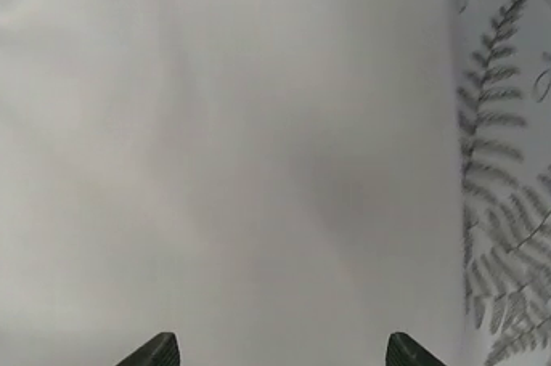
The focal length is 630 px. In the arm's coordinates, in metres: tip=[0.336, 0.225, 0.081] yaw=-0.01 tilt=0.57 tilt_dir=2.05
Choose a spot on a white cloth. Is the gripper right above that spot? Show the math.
White cloth: pixel (95, 111)
Spot straight below the gripper: (341, 249)
Error right in the image ≈ -0.087 m
Error up in the image ≈ 0.042 m
Image right, in the arm's axes = (cos(yaw), sin(yaw)) = (cos(-0.01), sin(-0.01)) = (1.000, -0.010)
Image up, in the arm's axes = (-sin(yaw), cos(yaw)) = (0.010, 1.000)
Move = error right · image right + error up · image up = -0.087 · (1.000, -0.010) + 0.042 · (0.010, 1.000) = (-0.087, 0.043) m
New position = tip + move = (0.336, 0.225) + (-0.087, 0.043) = (0.249, 0.268) m
Length of the move = √((-0.087)² + 0.043²) = 0.097 m
Lined up (within 0.02 m)? 0.097 ≥ 0.02, so no
